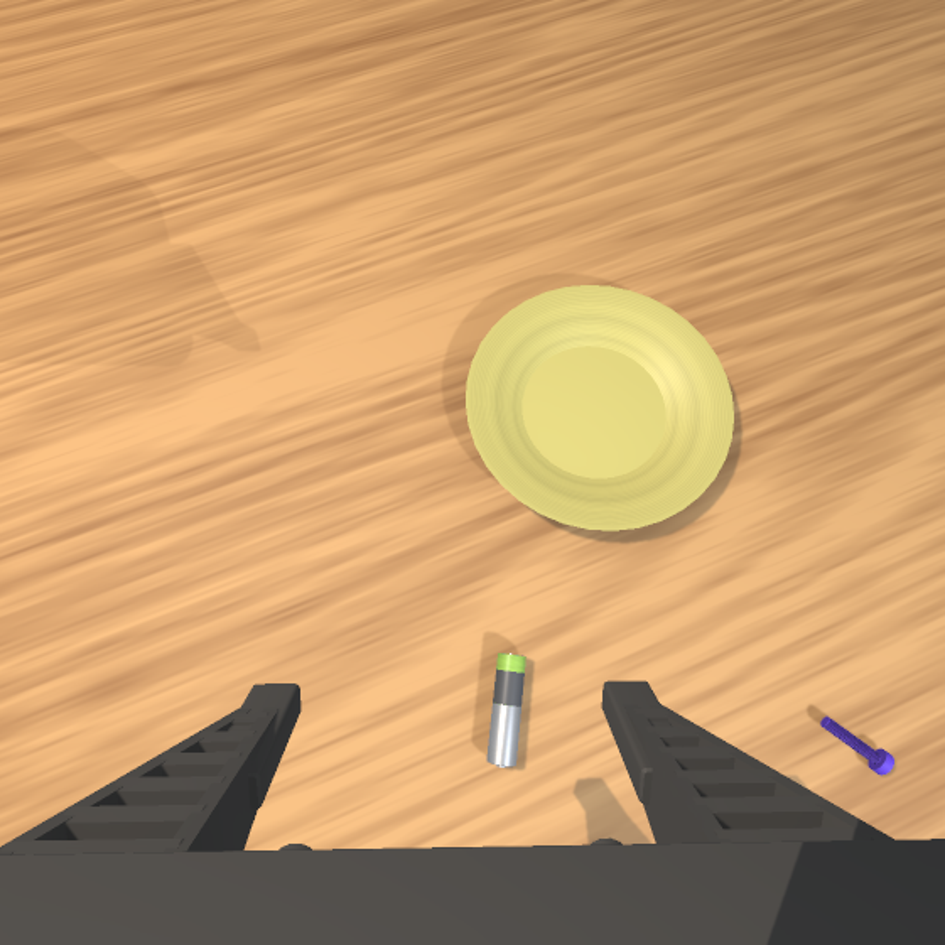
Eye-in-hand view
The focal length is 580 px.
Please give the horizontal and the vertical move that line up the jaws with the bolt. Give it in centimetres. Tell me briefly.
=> 20.0 centimetres to the right and 11.7 centimetres down, roughly.
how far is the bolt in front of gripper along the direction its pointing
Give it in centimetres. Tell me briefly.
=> Estimated 12.0 centimetres.
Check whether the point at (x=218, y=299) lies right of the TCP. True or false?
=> false
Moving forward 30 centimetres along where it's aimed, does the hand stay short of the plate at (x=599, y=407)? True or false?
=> false
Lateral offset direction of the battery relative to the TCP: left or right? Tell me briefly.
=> I'd say right.
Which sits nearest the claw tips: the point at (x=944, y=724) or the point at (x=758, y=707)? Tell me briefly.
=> It's the point at (x=758, y=707) that's closer.
